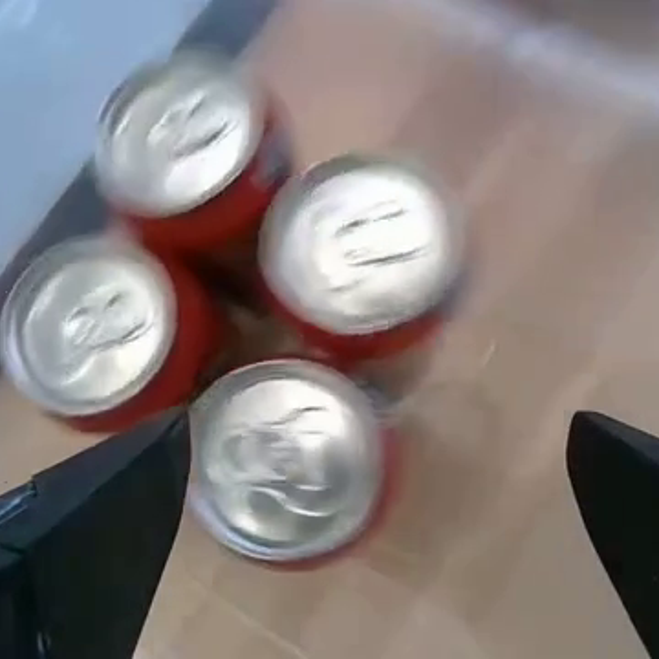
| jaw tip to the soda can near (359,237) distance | 76 millimeters. |
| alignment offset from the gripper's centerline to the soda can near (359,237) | Right by 5 millimeters; up by 24 millimeters. |
